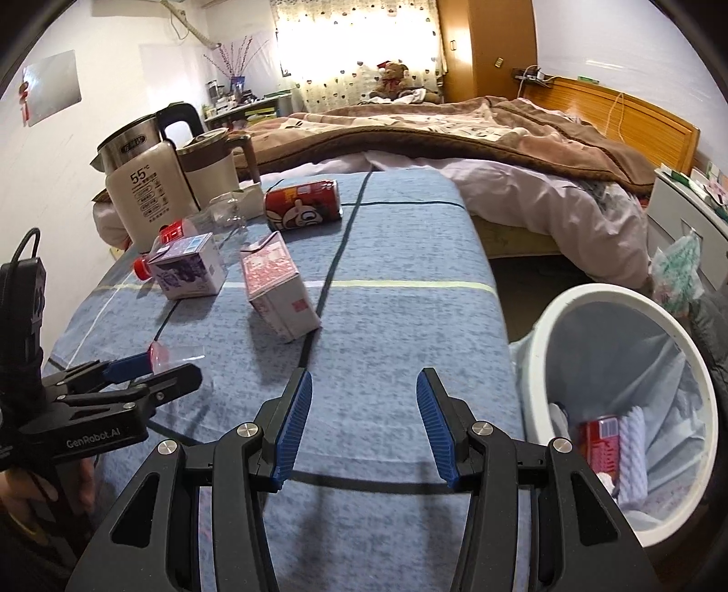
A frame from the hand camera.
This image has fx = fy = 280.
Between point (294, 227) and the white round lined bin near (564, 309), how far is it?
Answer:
about 28.9 centimetres
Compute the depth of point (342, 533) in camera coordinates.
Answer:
about 10.7 centimetres
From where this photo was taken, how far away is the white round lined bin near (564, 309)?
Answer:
about 18.8 centimetres
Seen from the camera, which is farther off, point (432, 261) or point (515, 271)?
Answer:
point (515, 271)
